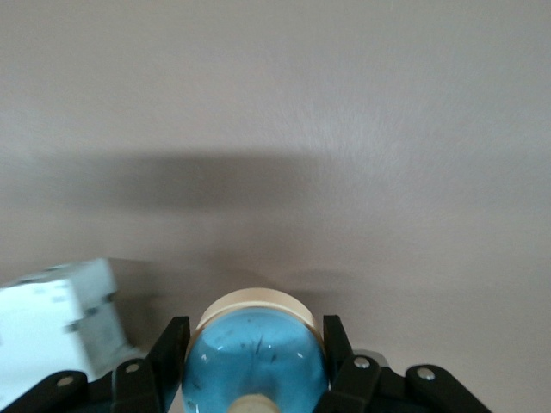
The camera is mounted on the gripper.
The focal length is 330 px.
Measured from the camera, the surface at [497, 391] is 19.1 cm away.
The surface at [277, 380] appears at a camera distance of 11.8 cm.
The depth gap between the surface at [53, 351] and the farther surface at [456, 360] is 3.8 cm.
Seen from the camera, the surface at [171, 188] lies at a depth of 17.4 cm.
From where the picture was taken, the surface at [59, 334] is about 15.0 cm away.
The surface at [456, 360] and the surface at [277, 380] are 12.6 cm apart.
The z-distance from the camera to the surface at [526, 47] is 16.5 cm.
